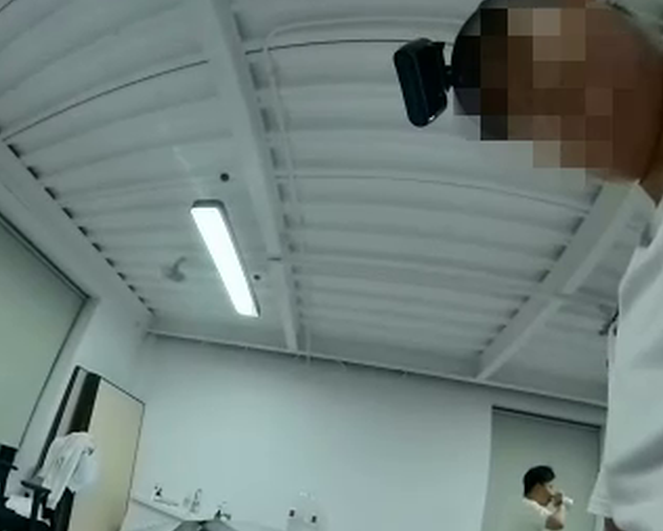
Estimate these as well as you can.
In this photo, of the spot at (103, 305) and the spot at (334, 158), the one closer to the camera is the spot at (334, 158).
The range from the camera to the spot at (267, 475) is 2.83 meters.
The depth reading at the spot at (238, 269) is 2.30 meters.
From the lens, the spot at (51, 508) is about 1.24 meters away.
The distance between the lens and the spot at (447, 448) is 3.21 meters.
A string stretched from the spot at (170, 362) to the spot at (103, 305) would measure 1.20 meters.
